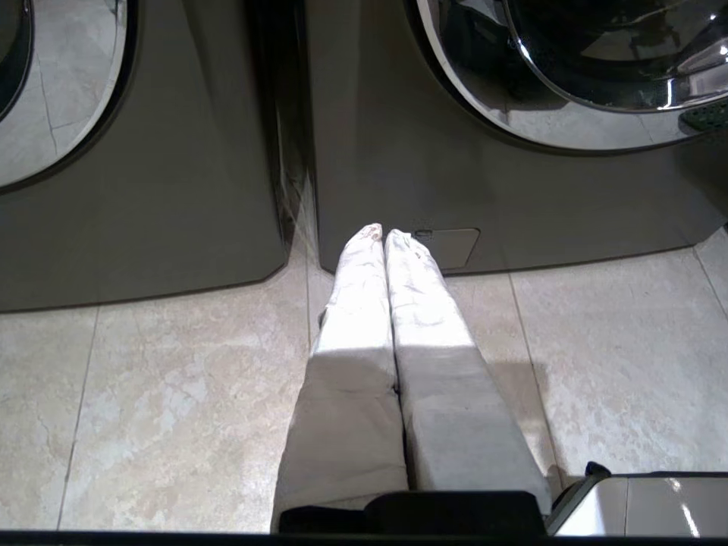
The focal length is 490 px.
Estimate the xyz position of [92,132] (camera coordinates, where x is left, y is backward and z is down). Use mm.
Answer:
(263, -469, -136)

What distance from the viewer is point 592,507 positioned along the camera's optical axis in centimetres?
43.8

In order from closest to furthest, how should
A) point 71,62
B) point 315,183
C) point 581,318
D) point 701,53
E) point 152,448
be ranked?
1. point 71,62
2. point 701,53
3. point 315,183
4. point 152,448
5. point 581,318

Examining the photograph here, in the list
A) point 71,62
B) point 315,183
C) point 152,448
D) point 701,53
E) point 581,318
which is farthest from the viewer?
point 581,318

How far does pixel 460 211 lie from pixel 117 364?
1.776ft

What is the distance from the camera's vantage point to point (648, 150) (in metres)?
0.597

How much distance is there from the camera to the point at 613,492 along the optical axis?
44.2 cm

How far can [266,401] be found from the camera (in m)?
0.711

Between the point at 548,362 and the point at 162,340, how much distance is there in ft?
1.917

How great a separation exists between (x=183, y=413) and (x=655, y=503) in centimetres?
57.0

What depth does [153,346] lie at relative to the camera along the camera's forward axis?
74.0 centimetres

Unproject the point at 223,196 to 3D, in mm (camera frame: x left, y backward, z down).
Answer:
(171, -595, -92)

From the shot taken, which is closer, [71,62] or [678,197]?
[71,62]

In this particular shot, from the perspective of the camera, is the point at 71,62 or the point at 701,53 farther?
the point at 701,53

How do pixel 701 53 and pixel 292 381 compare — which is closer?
pixel 701 53

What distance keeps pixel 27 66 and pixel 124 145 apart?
0.364 ft

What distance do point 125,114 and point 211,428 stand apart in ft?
1.419

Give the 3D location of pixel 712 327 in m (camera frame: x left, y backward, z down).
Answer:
(-0.541, -0.803, 0.085)

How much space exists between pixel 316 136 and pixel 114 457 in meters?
0.511

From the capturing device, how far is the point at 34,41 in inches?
15.04

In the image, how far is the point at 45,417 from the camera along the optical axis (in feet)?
2.237

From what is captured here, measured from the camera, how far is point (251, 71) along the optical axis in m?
0.479

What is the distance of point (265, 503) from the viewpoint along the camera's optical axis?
2.127 ft
